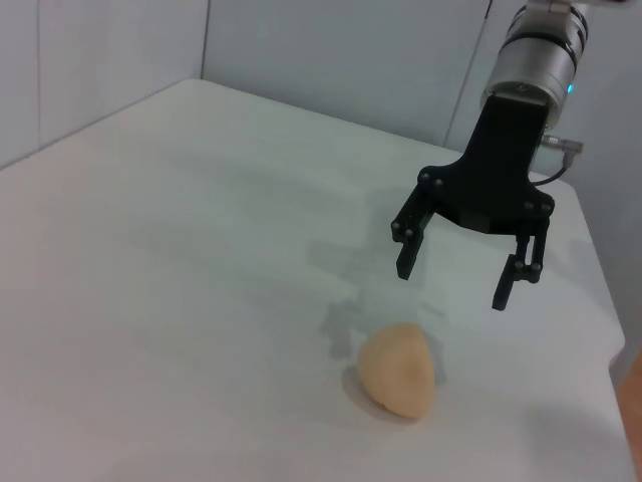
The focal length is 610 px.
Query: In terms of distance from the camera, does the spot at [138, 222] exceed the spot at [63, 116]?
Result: no
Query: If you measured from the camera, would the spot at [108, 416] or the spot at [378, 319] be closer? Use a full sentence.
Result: Weighing the spot at [108, 416] against the spot at [378, 319] for camera distance, the nearer is the spot at [108, 416].
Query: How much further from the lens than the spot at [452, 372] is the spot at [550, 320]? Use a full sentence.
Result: The front-to-back separation from the spot at [452, 372] back to the spot at [550, 320] is 0.102 meters.
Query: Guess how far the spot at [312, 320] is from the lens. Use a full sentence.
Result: Measured from the camera, the spot at [312, 320] is 0.527 meters away.
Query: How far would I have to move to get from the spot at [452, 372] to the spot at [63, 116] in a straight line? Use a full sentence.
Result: Going straight from the spot at [452, 372] to the spot at [63, 116] covers 0.516 meters.
